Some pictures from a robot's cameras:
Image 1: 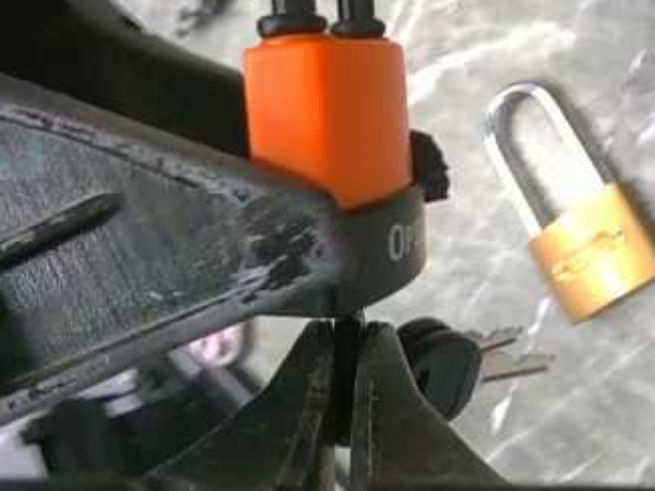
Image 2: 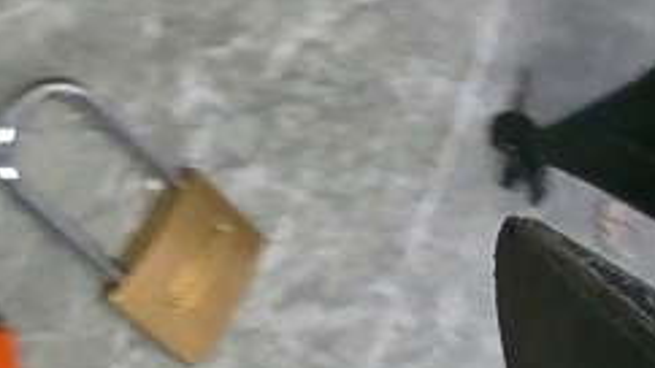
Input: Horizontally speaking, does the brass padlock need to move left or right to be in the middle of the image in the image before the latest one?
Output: left
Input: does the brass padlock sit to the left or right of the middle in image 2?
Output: left
